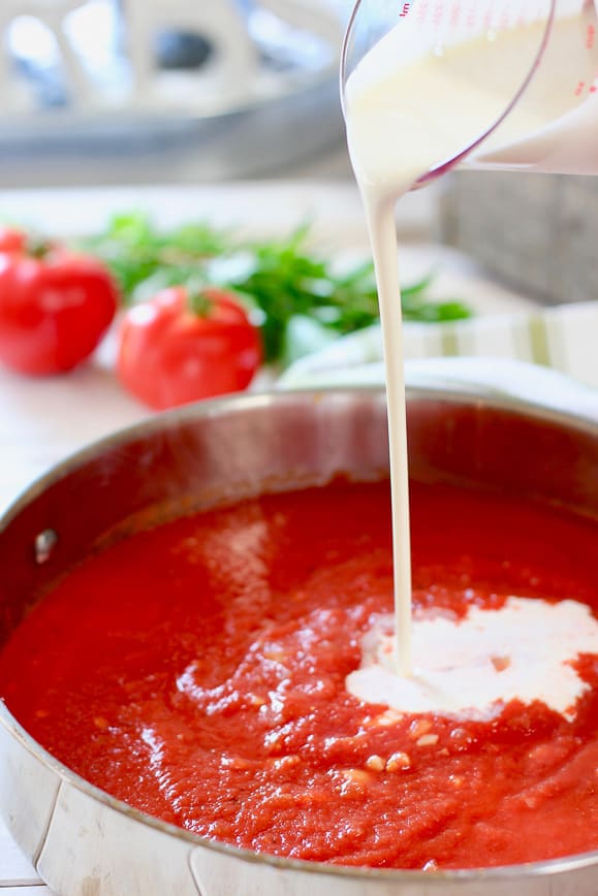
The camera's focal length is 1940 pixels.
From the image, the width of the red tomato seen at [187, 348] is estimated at 0.075 m.
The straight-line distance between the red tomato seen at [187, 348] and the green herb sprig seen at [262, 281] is 0.099 m.
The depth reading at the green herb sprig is 1.091 m.
